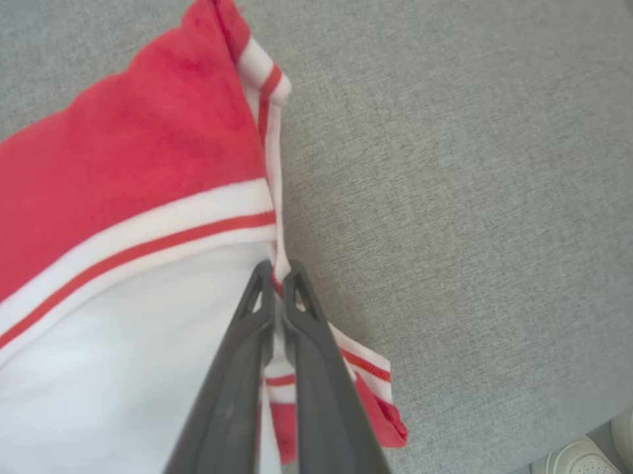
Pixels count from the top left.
The spot at column 544, row 252 is at a depth of 14.7 cm.
From the spot at column 67, row 348 to the garment located at column 66, row 198 it is 6.0 cm.
Along the camera's viewing axis, the spot at column 67, row 348 is 11.6 cm out.
Measured point to point, the spot at column 446, row 221 and the spot at column 359, row 29 are 9.3 cm apart.
